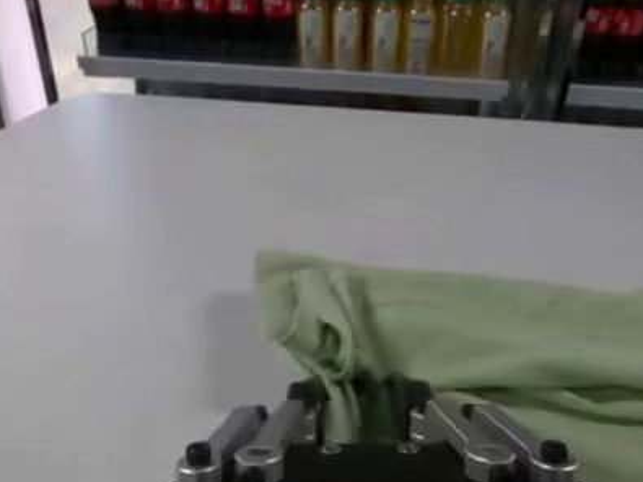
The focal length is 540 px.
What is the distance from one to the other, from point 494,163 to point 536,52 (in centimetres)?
62.3

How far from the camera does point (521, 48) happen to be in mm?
1037

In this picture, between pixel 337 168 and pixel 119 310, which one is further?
pixel 337 168

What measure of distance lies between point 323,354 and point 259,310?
51 mm

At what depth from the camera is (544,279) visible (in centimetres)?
32.4

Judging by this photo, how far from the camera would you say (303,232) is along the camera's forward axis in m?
0.366

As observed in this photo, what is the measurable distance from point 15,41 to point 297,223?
183.7 cm

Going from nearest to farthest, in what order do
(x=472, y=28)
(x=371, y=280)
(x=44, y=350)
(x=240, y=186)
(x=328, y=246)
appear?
(x=44, y=350)
(x=371, y=280)
(x=328, y=246)
(x=240, y=186)
(x=472, y=28)

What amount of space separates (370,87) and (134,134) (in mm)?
683

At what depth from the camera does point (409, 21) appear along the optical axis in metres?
1.071

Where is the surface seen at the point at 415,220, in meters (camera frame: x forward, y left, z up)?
(0.387, -0.068, 0.014)

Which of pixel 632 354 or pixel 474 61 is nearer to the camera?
pixel 632 354

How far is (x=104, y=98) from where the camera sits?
61.4 centimetres

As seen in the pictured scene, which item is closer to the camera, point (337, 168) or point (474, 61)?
point (337, 168)

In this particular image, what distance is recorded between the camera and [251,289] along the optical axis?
11.98 inches

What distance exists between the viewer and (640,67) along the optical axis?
108.6 cm

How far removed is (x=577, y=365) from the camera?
25.5 centimetres

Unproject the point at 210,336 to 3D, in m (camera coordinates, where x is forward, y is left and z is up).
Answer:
(0.266, 0.055, -0.048)

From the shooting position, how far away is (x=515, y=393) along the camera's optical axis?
253 mm

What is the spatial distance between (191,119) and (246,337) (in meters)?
0.359

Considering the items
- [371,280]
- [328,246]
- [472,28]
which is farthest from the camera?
[472,28]

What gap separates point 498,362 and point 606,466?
2.46 inches

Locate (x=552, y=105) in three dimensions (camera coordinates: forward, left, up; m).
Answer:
(1.019, -0.437, 0.255)
